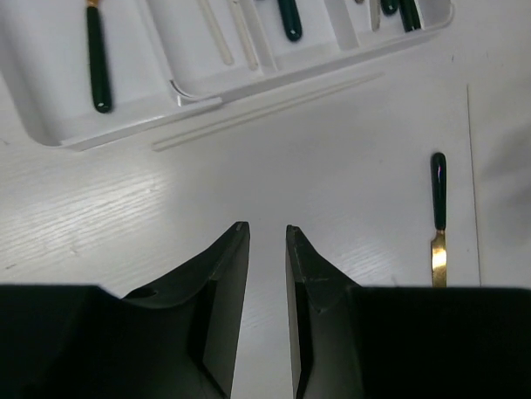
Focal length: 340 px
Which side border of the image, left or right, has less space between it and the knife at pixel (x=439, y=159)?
right

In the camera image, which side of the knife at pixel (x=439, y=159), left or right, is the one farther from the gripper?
right

